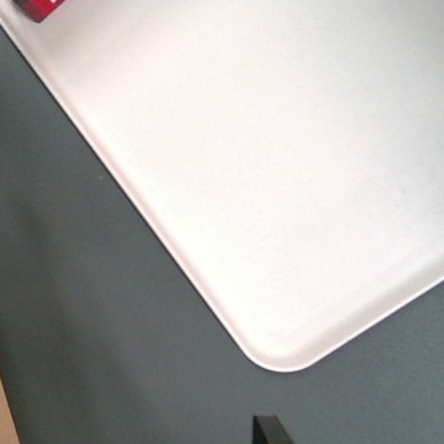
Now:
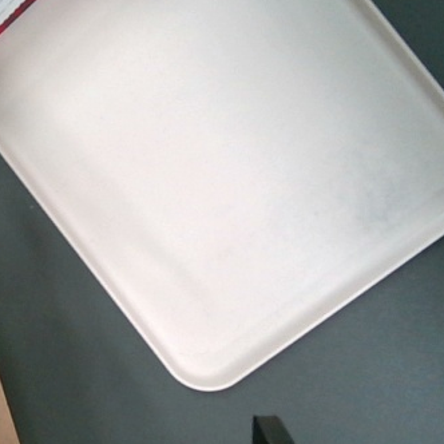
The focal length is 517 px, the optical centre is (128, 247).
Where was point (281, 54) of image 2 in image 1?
[376, 20]
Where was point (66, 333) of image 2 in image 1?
[133, 309]
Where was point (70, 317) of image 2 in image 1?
[138, 293]
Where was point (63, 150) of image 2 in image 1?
[137, 118]
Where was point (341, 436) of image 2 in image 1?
[417, 421]
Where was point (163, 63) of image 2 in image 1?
[248, 28]
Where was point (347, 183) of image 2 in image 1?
[439, 160]
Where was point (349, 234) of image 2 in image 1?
[439, 214]
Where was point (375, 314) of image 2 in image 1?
out of view
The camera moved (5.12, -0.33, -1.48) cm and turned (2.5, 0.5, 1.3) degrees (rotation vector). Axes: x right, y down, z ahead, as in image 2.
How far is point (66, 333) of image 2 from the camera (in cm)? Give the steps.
Same point in image 1: (133, 309)
Lens distortion: small
With the camera's turn undone = (133, 309) rotated by (-2.5, -0.5, -1.3) degrees = (130, 332)
Disparity in x = 130 - 66 = 64 px
Pixels from centre = 130 - 128 = 2 px
Depth = (focal length * move right - pixels from centre * move ahead) / disparity = (517 * 5.12 - 2 * (-1.48)) / 64 = (2647.04 - (-2.96)) / 64 = 2650 / 64 = 41.4 cm
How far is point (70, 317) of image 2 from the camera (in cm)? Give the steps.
Same point in image 1: (138, 293)
Lens distortion: small
With the camera's turn undone = (138, 293) rotated by (-2.5, -0.5, -1.3) degrees = (135, 316)
Disparity in x = 135 - 70 = 65 px
Pixels from centre = 135 - 128 = 7 px
Depth = (focal length * move right - pixels from centre * move ahead) / disparity = (517 * 5.12 - 7 * (-1.48)) / 65 = (2647.04 - (-10.36)) / 65 = 2657.4 / 65 = 40.9 cm
